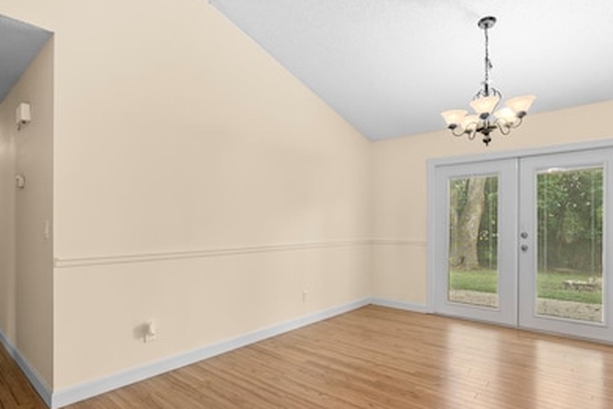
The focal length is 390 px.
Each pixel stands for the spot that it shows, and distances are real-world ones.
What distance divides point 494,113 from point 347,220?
266 cm

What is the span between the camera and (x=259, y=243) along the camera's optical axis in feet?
13.5

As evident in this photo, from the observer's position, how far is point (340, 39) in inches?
157

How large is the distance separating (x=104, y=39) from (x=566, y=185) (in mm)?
4839

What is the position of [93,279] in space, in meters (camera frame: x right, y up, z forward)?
(-1.57, -0.56, 2.66)

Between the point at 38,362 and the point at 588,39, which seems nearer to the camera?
the point at 38,362

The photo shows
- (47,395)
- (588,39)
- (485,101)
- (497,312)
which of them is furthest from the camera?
(497,312)

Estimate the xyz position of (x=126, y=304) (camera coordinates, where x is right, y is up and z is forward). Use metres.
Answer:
(-1.42, -0.79, 2.85)

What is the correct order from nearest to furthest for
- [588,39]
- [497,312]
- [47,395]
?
[47,395] → [588,39] → [497,312]

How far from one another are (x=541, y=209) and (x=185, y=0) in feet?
14.4

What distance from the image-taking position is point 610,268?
14.4 feet

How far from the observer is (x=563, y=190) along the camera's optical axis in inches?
184

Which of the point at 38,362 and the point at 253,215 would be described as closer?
the point at 38,362

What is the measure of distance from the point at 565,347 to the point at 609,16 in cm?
301

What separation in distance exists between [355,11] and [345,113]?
1.87 meters

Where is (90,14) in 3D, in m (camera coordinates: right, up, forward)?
(-1.58, 1.37, 2.73)

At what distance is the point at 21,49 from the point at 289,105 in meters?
2.64

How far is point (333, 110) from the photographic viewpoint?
5306 mm

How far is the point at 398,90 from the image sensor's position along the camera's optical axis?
4694 mm

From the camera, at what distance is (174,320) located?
3189mm

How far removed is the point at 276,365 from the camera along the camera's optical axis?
3.32 metres

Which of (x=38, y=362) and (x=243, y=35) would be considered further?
(x=243, y=35)

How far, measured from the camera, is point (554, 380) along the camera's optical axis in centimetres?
325
